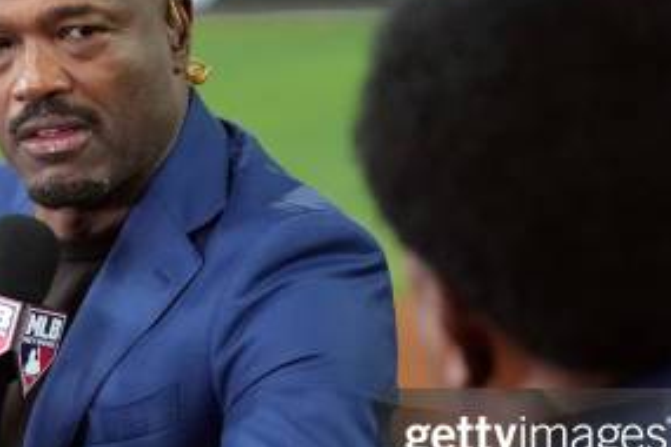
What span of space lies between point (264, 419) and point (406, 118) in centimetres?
259

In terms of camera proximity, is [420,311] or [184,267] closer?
[420,311]

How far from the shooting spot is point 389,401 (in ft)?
18.7

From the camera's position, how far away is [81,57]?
6.61m

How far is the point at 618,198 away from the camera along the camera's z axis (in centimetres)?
312

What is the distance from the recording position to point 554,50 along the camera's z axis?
3.20 metres

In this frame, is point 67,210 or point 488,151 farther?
point 67,210

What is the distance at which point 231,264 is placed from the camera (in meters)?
6.26

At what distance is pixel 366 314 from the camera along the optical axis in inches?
246

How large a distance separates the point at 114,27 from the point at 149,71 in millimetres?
96

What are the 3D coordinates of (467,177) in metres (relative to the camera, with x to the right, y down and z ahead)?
(0.09, -0.03, 3.21)

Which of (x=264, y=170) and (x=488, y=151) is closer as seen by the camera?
(x=488, y=151)

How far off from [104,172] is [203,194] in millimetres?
147

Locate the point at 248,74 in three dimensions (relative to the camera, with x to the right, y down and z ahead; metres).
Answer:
(-0.77, -1.32, 42.49)

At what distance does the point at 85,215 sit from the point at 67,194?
7.2 inches

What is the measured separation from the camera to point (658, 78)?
10.4 feet

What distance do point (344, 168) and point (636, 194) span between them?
31308 mm

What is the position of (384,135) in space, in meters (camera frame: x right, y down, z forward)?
(0.03, -0.06, 3.35)

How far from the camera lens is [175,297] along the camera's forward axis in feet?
20.5

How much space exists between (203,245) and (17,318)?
0.73 m

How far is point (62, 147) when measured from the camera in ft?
21.6
